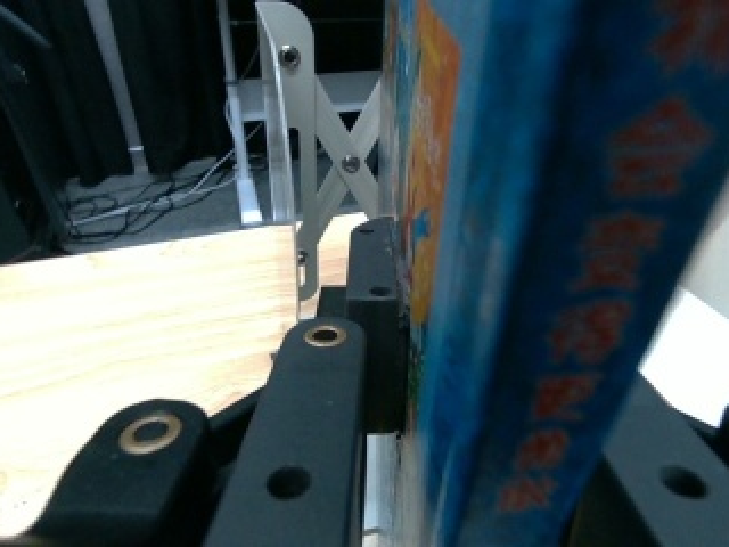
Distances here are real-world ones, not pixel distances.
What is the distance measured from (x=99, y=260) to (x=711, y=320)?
16.22 inches

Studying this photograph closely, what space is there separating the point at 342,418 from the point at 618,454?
3.3 centimetres

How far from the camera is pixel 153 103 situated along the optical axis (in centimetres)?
175.6

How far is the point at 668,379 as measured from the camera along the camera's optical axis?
261mm

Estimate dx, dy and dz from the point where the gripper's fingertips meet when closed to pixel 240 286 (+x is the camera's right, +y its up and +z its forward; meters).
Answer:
(-0.097, -0.006, 0.223)

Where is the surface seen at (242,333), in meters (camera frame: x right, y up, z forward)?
(-0.071, -0.036, 0.295)

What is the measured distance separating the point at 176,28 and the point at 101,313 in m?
1.687

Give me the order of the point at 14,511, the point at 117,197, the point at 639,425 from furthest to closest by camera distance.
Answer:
the point at 117,197 → the point at 14,511 → the point at 639,425

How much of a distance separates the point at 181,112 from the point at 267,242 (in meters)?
1.646

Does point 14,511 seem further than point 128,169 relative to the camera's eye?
No

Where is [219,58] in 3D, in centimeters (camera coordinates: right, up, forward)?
(-52.6, 78.6, 182.3)

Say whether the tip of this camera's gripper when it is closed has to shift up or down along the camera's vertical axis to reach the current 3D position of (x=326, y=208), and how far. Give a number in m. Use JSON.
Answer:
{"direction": "up", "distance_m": 0.038}

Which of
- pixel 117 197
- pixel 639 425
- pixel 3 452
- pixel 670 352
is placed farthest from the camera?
pixel 117 197

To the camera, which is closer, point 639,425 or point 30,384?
point 639,425

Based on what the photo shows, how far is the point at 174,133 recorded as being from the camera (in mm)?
1840

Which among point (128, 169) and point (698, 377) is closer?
point (698, 377)

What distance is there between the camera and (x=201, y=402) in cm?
25.2

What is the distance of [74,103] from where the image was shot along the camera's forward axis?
1.649 metres

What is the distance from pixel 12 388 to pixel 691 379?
35.9 cm

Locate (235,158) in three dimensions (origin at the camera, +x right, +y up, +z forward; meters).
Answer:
(-0.501, 0.450, 1.955)

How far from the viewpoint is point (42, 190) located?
1283 millimetres

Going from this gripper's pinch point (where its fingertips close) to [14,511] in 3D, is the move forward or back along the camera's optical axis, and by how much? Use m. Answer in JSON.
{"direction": "forward", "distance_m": 0.095}

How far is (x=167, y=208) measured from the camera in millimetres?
1691

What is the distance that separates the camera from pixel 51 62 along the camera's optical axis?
1538 millimetres

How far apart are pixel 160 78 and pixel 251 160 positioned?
16.27 inches

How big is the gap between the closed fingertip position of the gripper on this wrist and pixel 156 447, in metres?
0.067

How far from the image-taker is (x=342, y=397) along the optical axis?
65mm
